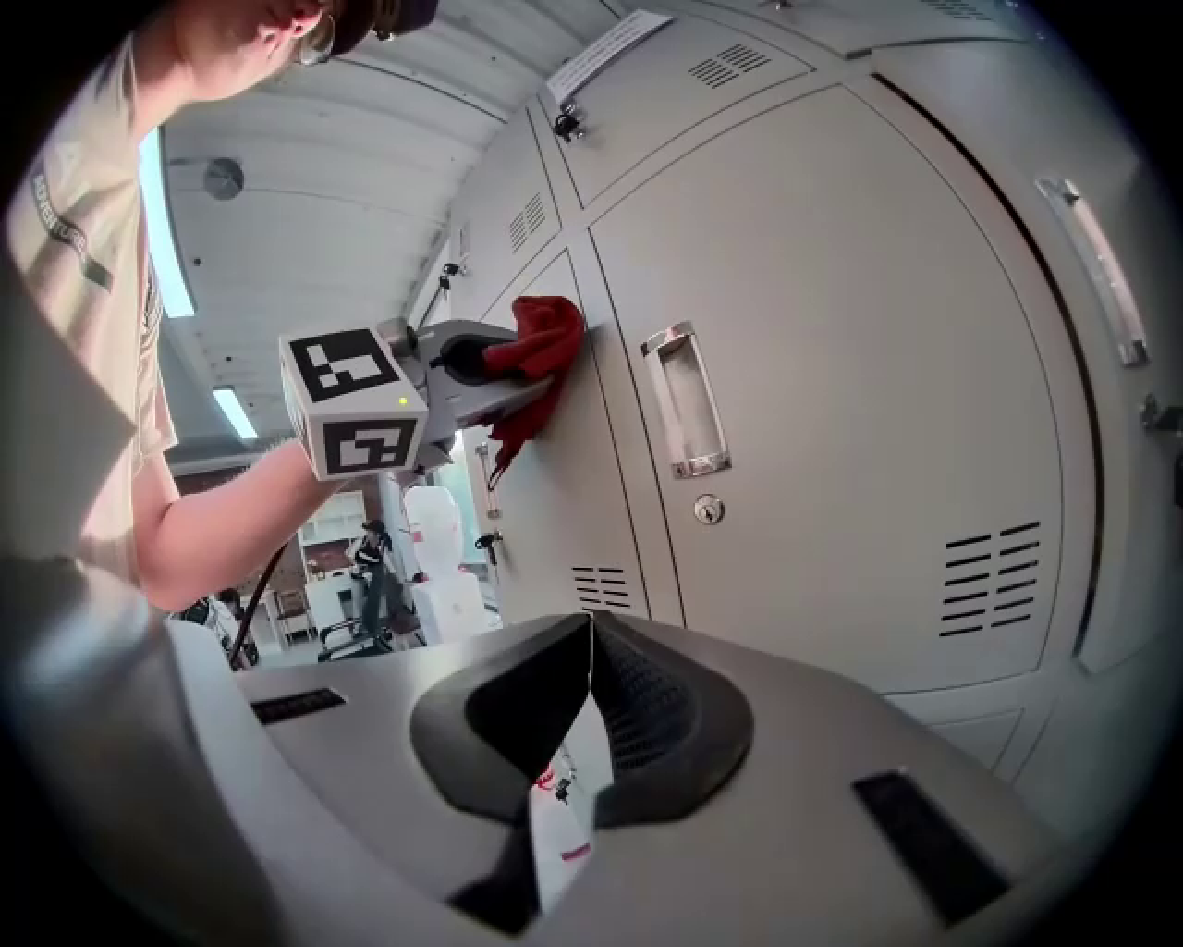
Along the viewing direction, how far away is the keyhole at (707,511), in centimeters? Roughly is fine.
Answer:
18 cm
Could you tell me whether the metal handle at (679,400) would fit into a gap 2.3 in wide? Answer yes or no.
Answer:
Yes
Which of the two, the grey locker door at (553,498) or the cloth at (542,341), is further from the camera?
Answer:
The grey locker door
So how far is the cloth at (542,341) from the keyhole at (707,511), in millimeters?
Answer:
171 mm
